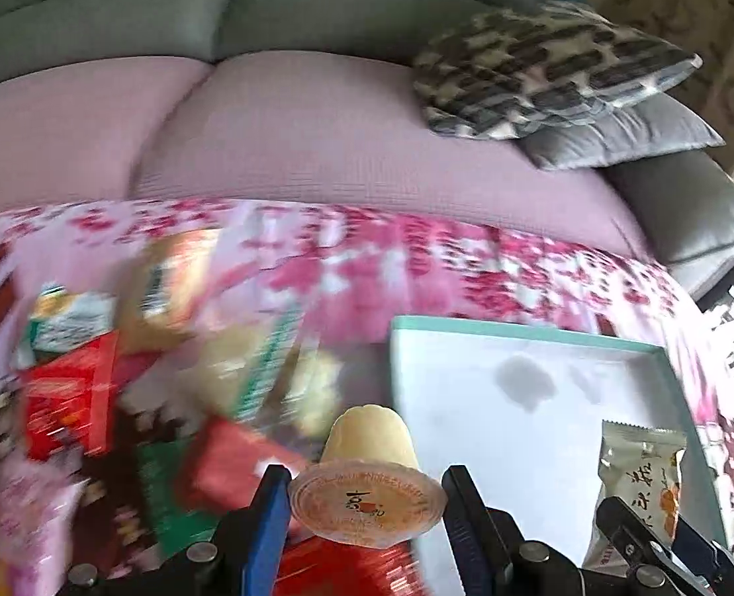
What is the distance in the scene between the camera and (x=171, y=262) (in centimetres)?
24.4

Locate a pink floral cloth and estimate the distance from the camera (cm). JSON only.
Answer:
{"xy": [300, 235], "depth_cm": 35.0}

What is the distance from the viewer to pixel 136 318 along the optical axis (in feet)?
0.737

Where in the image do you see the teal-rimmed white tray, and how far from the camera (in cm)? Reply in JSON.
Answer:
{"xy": [524, 340], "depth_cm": 30.4}

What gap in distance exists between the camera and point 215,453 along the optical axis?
0.166 meters

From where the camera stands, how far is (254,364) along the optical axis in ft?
0.653

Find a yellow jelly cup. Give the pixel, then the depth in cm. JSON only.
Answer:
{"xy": [368, 459], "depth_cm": 10.2}

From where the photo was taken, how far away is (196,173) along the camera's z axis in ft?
1.324

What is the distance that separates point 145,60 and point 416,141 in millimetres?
621

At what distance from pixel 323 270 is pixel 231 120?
288mm

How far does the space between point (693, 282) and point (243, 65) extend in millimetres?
951

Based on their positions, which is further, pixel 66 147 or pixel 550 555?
pixel 66 147

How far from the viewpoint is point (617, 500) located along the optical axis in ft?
0.507

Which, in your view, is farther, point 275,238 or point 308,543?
point 275,238

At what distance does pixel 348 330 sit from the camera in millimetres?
292

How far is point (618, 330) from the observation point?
1.241ft

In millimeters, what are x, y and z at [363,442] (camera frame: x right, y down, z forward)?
(-1, 43, 115)

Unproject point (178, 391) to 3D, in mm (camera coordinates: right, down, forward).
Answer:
(-120, 55, 232)

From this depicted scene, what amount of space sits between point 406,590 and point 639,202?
2.284 feet

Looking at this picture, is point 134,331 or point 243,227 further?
point 243,227
